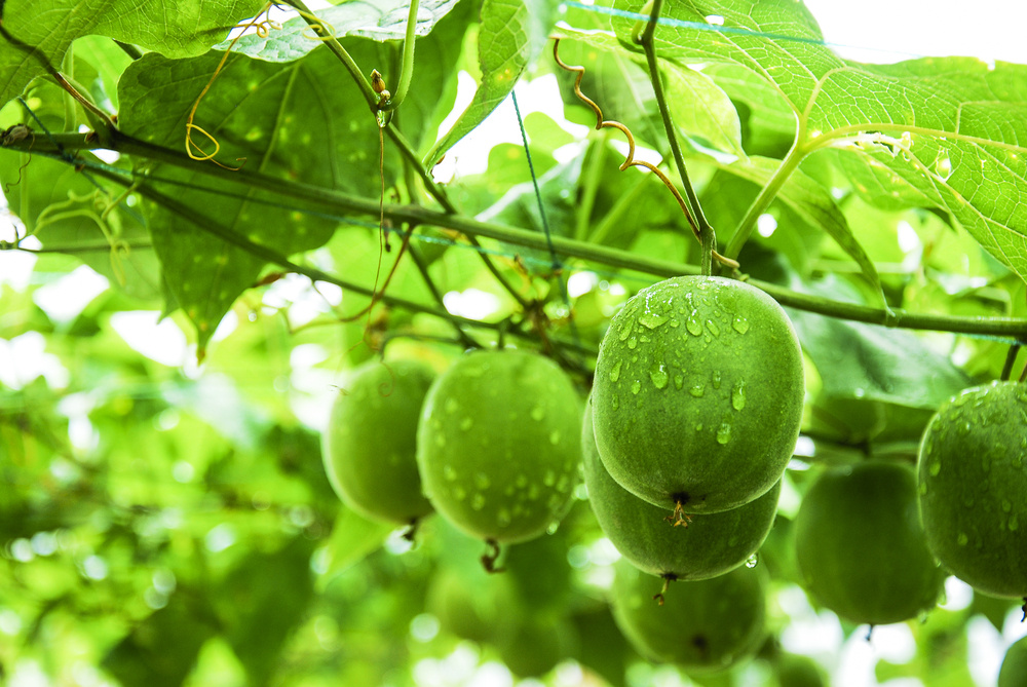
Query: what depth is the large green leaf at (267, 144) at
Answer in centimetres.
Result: 39.4 cm
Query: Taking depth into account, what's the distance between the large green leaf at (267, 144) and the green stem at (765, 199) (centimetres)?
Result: 15.7 cm
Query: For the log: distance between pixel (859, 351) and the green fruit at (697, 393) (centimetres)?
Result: 14.9 cm
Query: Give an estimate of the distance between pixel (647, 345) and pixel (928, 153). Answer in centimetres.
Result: 11.5 cm
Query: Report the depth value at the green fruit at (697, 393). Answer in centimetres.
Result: 28.7 cm
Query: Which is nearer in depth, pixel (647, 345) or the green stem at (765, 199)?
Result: Pixel (647, 345)
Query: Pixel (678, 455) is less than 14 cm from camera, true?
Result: Nope
